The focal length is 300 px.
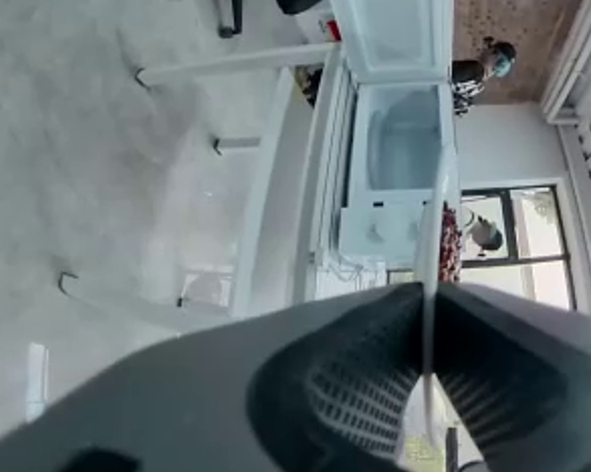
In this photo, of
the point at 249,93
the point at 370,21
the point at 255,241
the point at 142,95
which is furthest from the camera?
the point at 249,93

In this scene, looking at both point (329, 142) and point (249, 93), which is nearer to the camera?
point (329, 142)

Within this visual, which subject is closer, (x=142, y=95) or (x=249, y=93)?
(x=142, y=95)

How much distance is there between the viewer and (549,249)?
2399 mm

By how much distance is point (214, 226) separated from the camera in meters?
1.297

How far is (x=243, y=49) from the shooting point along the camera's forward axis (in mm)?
1315

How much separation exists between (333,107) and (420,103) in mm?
255

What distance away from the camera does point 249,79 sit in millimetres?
1389

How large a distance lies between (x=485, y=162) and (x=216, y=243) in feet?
8.840

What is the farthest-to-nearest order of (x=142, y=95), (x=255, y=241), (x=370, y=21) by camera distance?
(x=142, y=95) → (x=255, y=241) → (x=370, y=21)

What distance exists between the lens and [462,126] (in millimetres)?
2812

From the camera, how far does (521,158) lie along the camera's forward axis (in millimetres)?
2480

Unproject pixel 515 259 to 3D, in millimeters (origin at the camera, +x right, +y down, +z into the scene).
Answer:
(2089, 368, 2551)

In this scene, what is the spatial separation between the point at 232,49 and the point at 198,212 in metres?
0.715

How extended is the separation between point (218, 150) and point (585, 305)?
3218 mm

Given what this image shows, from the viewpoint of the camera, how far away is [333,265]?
0.560m

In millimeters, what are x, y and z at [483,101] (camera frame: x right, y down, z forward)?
(2008, -1425, 2665)

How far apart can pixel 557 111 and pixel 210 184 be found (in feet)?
10.858

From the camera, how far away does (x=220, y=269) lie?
134.1cm

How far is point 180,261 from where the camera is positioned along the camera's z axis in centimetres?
115.0

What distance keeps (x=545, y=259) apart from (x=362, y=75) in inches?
117.44

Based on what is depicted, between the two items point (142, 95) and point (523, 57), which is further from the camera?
point (523, 57)

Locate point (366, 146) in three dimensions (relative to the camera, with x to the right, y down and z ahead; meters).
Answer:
(0.134, -0.176, 0.585)
